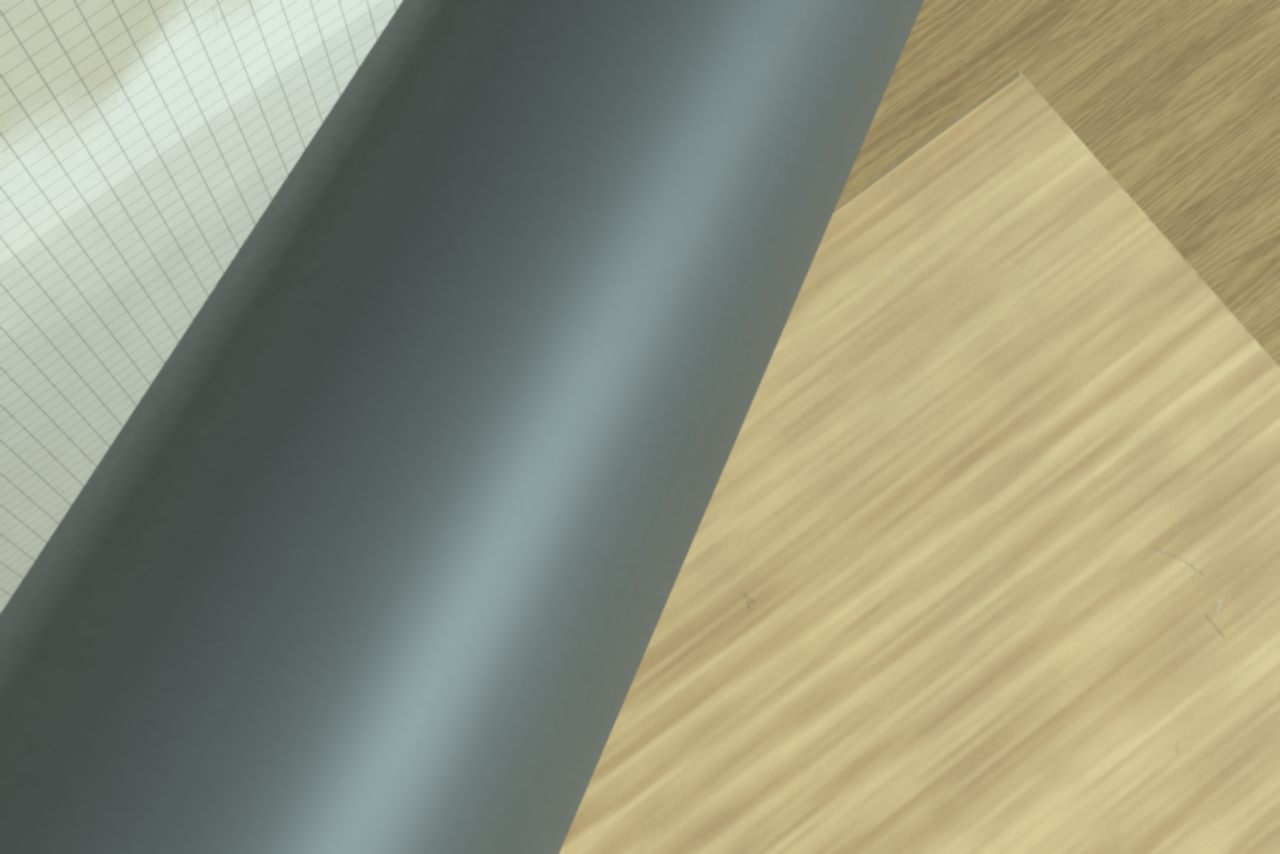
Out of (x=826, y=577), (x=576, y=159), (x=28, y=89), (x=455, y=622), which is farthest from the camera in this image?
(x=28, y=89)

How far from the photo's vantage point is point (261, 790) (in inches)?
6.57

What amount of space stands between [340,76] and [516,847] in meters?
0.714

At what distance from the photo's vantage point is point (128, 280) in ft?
2.937

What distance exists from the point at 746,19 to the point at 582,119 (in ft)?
0.085

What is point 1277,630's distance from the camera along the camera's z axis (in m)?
0.640

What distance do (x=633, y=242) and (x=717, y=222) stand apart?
1.2 cm

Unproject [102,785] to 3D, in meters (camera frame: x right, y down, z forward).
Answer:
(-0.039, 0.026, 0.165)

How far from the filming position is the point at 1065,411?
65.6 cm

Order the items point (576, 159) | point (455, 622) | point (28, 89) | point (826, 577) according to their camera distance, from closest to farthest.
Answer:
1. point (455, 622)
2. point (576, 159)
3. point (826, 577)
4. point (28, 89)

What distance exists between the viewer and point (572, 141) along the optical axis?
211 mm

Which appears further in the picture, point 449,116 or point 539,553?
point 449,116

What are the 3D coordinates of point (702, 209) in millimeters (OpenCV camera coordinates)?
(6, -21, 215)

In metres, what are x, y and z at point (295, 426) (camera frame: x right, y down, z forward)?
(-0.028, 0.000, 0.187)

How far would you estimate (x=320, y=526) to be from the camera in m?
0.181

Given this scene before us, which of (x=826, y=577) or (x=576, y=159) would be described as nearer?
(x=576, y=159)

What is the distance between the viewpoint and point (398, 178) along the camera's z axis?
0.208m

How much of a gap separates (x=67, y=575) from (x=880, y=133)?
1323mm

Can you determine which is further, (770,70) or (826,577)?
(826,577)

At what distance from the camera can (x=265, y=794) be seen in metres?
0.167

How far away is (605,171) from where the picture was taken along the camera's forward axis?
0.210 metres

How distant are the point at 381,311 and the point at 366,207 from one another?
0.048 ft

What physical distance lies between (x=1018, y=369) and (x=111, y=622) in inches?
19.96
